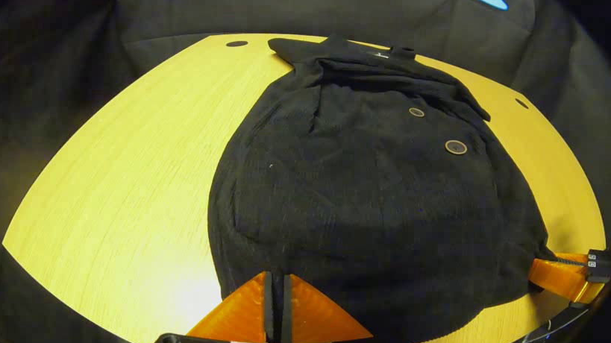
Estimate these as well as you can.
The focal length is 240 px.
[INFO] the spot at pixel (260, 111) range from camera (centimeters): 24
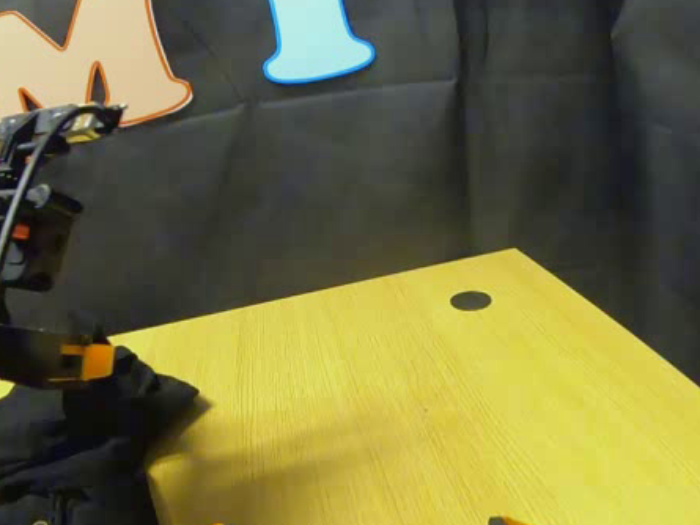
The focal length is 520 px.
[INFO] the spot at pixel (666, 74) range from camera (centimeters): 73
